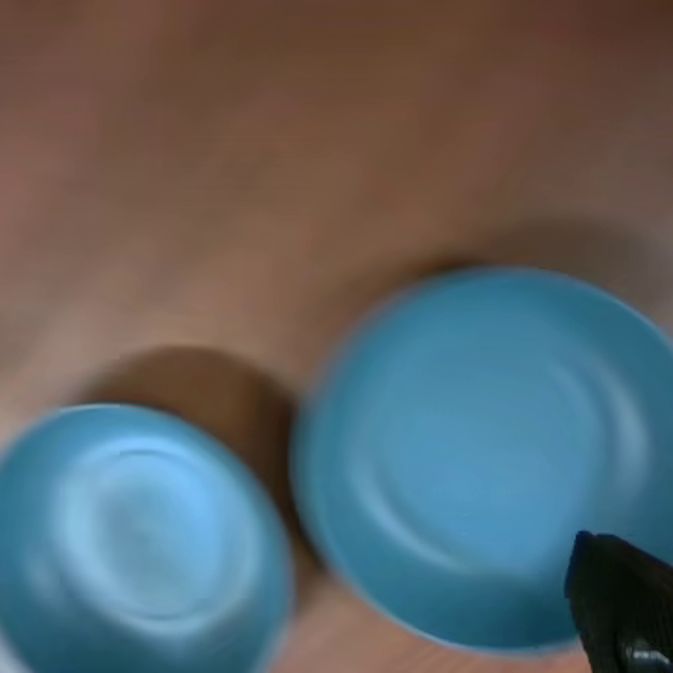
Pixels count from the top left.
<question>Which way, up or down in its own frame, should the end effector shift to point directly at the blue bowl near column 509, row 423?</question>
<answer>The gripper should go down.</answer>
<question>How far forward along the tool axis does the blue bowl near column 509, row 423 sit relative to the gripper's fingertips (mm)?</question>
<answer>Approximately 221 mm.</answer>
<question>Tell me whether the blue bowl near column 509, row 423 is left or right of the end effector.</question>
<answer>Right, no doubt.</answer>
